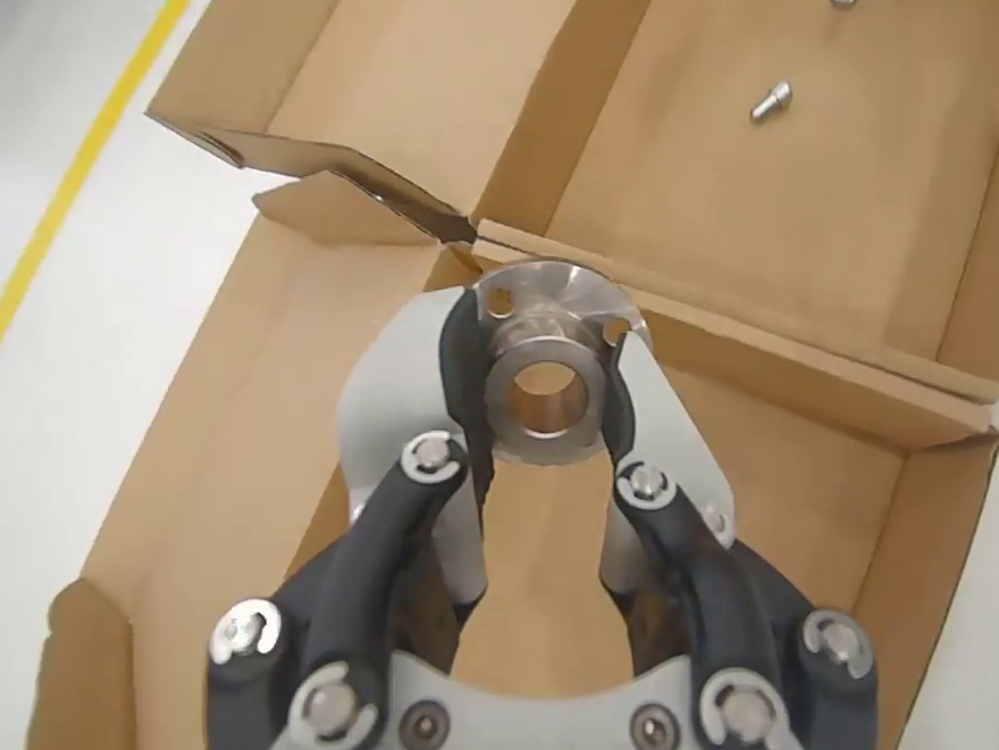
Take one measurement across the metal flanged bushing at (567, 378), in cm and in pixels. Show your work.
True span ≈ 4.9 cm
Opposite edges: (558, 260), (574, 461)
Span in pixels = √((574 - 558)² + (461 - 260)²) = 202 px
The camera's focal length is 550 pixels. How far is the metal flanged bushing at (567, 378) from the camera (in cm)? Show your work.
Distance = focal length · true span / span in pixels = 550 · 4.9 / 202 = 13.3 cm
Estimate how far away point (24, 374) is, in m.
1.314
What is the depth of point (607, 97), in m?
0.314
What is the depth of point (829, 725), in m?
0.064
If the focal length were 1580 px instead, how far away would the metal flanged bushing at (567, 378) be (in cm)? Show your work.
Distance = focal length · true span / span in pixels = 1580 · 4.9 / 202 = 38.3 cm
